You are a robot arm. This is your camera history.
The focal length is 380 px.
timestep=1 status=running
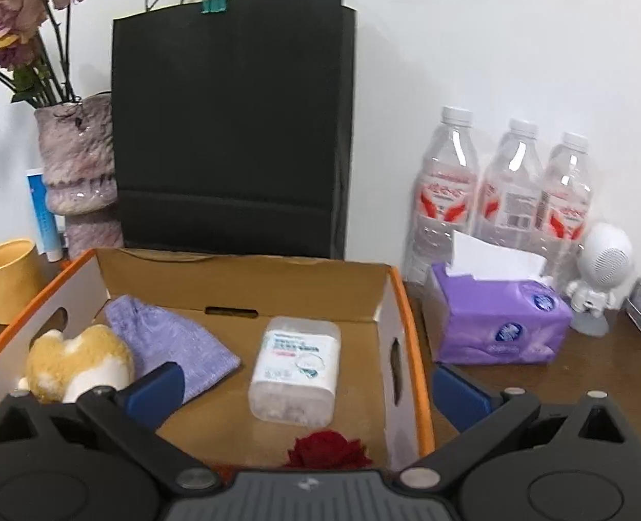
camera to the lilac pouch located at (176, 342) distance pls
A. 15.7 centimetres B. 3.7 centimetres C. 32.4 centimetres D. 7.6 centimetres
C
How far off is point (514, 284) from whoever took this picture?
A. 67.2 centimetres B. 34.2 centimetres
B
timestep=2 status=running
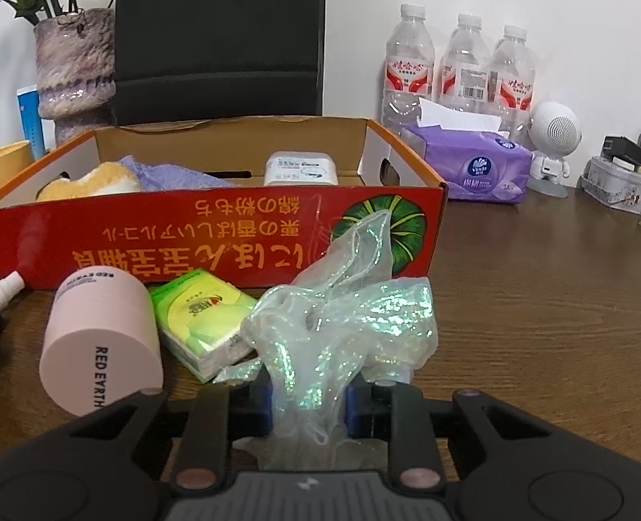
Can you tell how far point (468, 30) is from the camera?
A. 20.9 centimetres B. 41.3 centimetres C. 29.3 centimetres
B
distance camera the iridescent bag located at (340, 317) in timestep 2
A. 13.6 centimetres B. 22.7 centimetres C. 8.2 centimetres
A
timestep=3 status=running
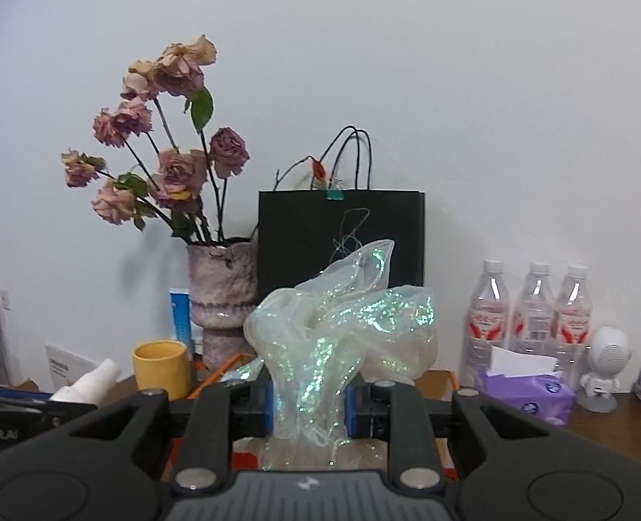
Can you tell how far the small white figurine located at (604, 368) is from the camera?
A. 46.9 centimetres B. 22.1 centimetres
A
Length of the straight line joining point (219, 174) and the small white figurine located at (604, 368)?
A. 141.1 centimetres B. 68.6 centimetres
B
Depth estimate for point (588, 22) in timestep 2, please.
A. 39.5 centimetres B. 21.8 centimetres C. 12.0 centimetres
A
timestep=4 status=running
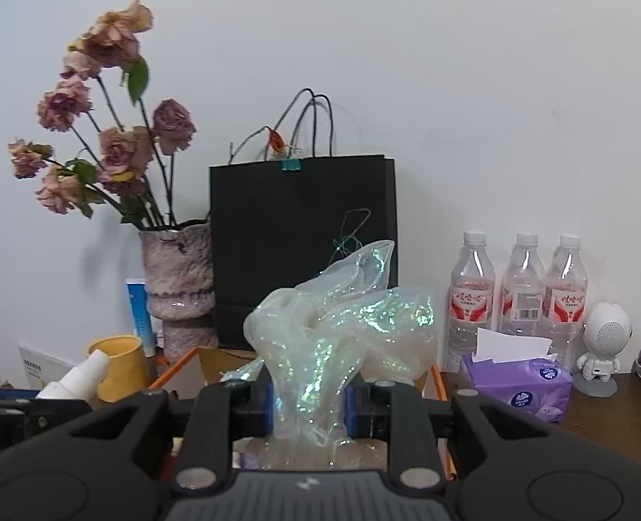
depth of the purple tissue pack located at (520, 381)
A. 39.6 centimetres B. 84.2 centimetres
A
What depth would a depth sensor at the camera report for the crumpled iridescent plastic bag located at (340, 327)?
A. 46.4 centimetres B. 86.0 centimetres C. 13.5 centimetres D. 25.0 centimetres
C
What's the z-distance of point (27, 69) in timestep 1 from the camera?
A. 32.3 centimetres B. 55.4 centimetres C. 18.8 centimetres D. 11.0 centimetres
A
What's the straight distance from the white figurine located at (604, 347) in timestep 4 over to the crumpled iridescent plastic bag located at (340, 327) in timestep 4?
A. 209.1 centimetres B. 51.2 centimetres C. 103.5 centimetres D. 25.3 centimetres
B
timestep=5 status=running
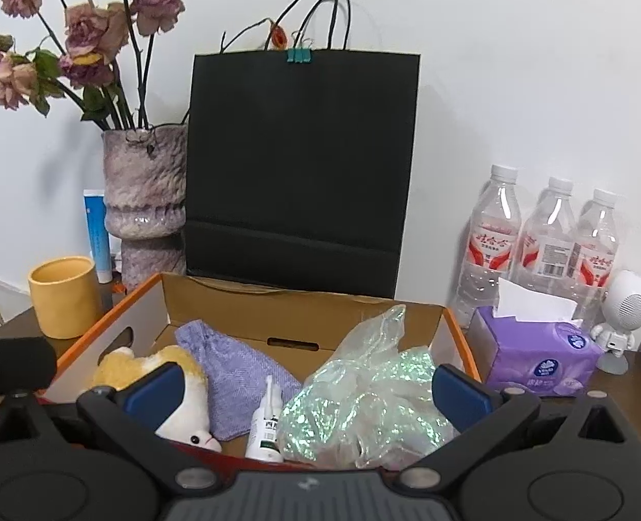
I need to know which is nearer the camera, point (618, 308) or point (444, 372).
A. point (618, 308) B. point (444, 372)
B
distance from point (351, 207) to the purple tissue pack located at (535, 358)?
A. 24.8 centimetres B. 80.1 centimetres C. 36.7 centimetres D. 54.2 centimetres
A
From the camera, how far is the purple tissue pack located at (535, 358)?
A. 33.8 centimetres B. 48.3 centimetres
A
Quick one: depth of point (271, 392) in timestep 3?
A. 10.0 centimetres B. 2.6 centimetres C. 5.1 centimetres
A
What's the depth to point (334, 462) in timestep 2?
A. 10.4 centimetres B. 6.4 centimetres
A
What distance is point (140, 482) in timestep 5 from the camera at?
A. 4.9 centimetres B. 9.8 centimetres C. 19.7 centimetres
A
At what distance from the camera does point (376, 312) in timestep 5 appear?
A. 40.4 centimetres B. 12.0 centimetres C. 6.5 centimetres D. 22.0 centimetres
A
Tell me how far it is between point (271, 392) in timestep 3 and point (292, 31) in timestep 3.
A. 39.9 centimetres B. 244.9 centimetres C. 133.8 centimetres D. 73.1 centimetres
D
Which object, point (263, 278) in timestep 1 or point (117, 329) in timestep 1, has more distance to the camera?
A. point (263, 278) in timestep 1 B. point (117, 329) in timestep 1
A
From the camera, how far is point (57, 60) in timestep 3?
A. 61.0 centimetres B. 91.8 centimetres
B
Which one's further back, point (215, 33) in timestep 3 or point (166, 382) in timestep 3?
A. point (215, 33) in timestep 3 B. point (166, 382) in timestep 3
A
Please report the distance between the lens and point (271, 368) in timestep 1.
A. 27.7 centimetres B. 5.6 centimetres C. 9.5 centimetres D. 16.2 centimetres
A
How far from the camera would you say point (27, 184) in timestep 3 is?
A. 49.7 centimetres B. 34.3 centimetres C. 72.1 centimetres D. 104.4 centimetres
D
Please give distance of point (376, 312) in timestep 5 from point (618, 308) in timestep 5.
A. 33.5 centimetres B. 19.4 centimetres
A
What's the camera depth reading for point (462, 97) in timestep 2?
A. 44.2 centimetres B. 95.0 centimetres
A
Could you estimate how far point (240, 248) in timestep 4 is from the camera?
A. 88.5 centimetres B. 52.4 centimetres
B
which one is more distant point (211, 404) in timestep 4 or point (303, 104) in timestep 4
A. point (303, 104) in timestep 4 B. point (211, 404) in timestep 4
A
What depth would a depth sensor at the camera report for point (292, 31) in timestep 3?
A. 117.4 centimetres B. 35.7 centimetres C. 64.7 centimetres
C
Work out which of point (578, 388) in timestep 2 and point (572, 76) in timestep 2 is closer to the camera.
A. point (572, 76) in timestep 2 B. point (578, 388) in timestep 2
B
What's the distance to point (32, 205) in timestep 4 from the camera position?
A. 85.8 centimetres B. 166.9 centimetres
A
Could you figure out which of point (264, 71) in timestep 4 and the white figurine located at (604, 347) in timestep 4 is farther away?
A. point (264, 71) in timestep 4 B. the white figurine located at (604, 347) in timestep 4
A
